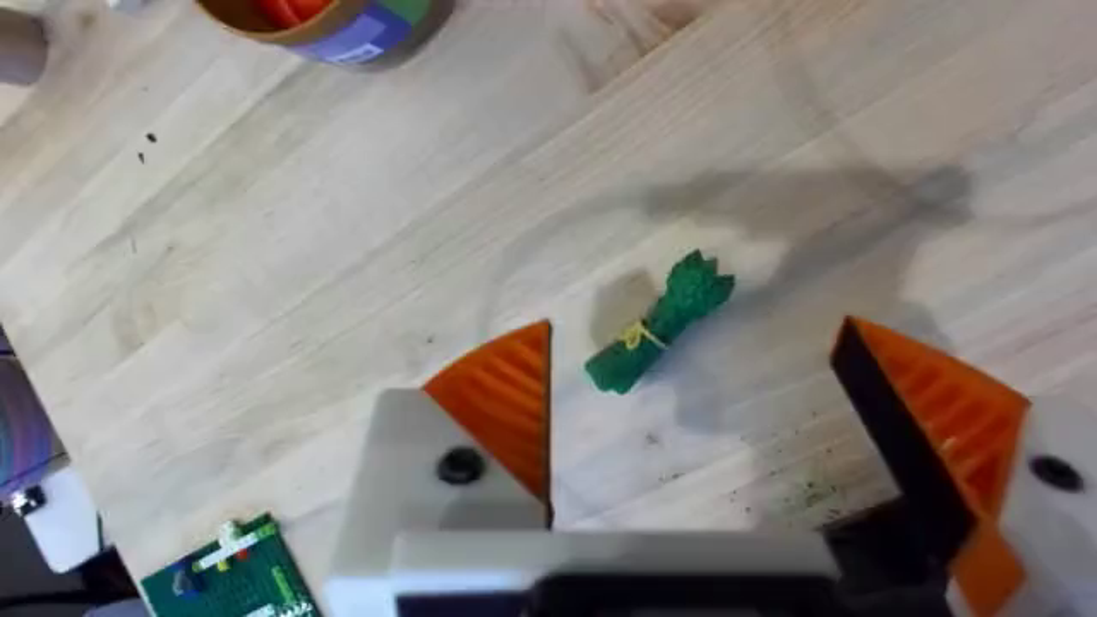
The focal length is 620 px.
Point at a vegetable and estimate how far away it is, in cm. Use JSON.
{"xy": [660, 323], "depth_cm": 35.5}
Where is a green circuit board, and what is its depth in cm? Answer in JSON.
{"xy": [225, 571], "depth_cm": 50.3}
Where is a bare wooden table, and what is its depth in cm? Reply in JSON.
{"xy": [259, 257], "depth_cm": 46.4}
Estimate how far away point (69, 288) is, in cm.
53.2
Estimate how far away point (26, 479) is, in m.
0.670
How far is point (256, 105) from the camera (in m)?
0.450
